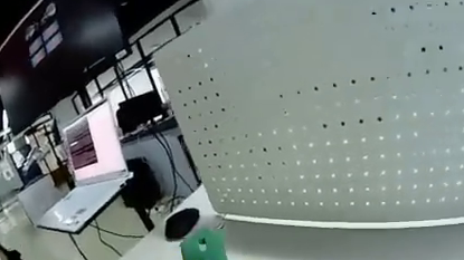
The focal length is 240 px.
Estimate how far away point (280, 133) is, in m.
0.335
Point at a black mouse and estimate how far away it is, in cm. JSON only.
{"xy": [179, 225], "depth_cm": 52.5}
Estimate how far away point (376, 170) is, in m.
0.261
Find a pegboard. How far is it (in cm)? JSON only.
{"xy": [372, 92], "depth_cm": 22.5}
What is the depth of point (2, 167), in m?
3.779
